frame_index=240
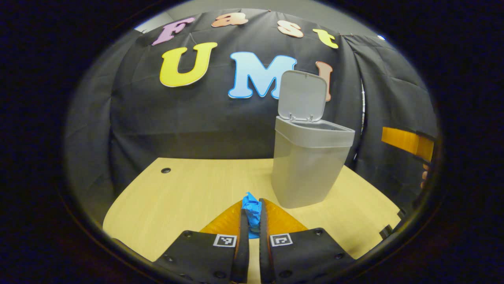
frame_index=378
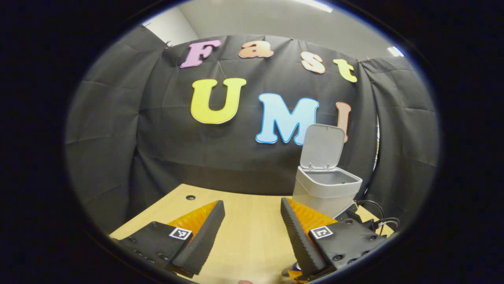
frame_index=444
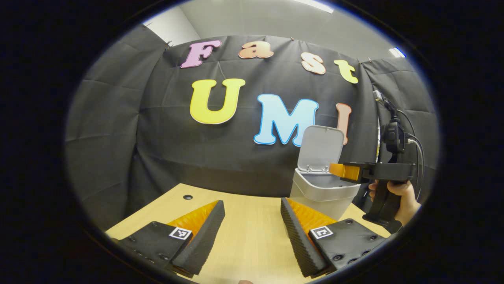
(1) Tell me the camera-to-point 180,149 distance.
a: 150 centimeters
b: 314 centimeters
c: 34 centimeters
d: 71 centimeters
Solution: d: 71 centimeters
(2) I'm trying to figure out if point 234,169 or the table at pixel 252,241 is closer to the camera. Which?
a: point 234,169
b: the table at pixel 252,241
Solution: b: the table at pixel 252,241
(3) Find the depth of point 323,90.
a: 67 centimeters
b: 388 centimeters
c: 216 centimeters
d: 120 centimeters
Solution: a: 67 centimeters
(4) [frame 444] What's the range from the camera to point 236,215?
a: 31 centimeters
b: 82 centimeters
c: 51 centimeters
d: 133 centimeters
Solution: c: 51 centimeters
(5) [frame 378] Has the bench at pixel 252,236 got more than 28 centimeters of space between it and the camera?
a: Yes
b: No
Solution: a: Yes
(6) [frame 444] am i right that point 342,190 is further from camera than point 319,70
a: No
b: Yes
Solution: a: No
